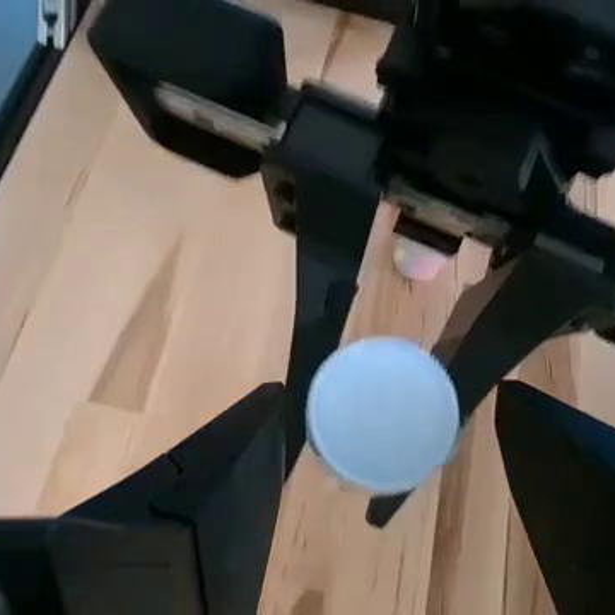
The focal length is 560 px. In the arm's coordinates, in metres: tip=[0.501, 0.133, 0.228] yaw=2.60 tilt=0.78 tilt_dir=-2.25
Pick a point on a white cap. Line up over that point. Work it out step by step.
White cap: pixel (380, 398)
Spot straight below the gripper: (401, 402)
Offset right in the image ≈ -0.007 m
Offset up in the image ≈ -0.003 m
Image right, in the arm's axes = (cos(yaw), sin(yaw)) = (cos(2.60), sin(2.60)) = (-0.857, 0.516)
Image up, in the arm's axes = (-sin(yaw), cos(yaw)) = (-0.516, -0.857)
Move = offset right * image right + offset up * image up = -0.007 * (-0.857, 0.516) + (-0.003) * (-0.516, -0.857) = (0.008, -0.001) m
Goal = tip + move = (0.501, 0.133) + (0.008, -0.001) = (0.509, 0.132) m
Distance to move = sqrt(0.008^2 + (-0.001)^2) = 0.008 m
Lined up before the move (within 0.02 m)? 0.008 < 0.02, so yes
